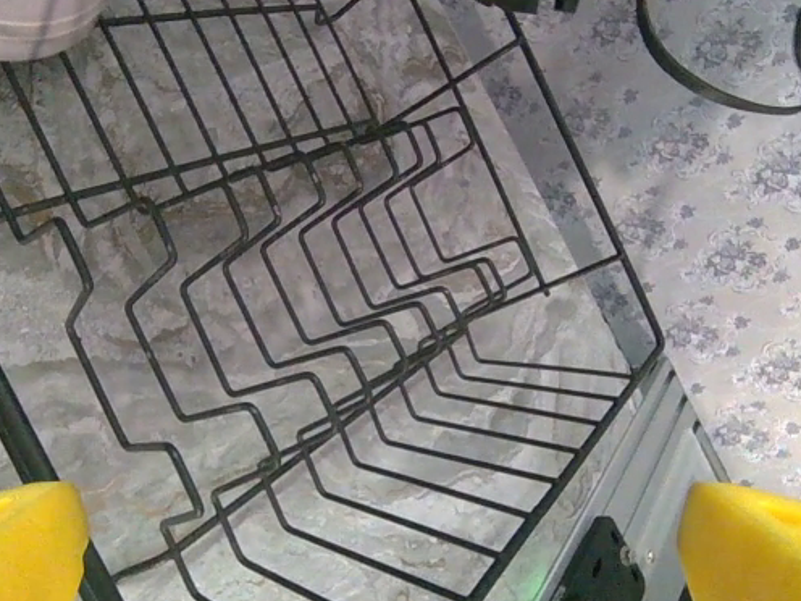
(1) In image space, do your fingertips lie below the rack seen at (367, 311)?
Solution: yes
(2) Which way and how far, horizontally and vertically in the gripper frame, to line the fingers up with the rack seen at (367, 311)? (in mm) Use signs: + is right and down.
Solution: -8, 112
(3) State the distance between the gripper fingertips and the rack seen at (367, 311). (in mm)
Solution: 295
